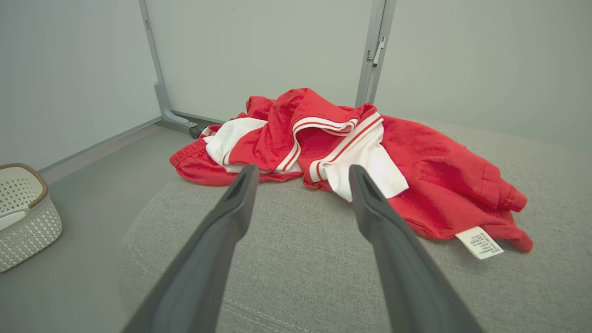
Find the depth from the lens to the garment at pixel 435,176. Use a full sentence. The distance between the lens and the garment at pixel 435,176 is 0.255 meters.
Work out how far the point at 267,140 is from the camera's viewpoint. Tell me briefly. The point at 267,140 is at a depth of 0.310 meters.
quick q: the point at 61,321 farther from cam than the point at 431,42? No
